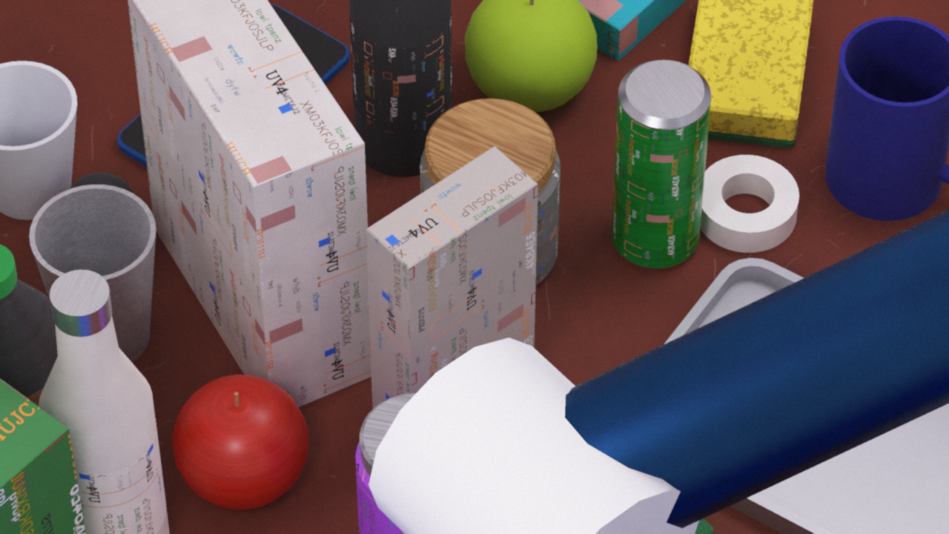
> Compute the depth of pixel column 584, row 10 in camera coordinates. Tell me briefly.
About 2.03 meters.
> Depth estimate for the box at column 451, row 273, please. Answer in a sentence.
I'd estimate 1.79 meters.
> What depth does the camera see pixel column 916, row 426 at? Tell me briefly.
Approximately 1.91 meters.
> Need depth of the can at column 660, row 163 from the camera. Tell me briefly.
Estimated at 1.90 meters.
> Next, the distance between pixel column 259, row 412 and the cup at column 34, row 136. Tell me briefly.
Straight line: 0.29 meters.
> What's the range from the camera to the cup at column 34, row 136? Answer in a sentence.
The camera is 2.02 meters from the cup at column 34, row 136.
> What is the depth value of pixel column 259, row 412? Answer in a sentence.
I'd say 1.83 meters.
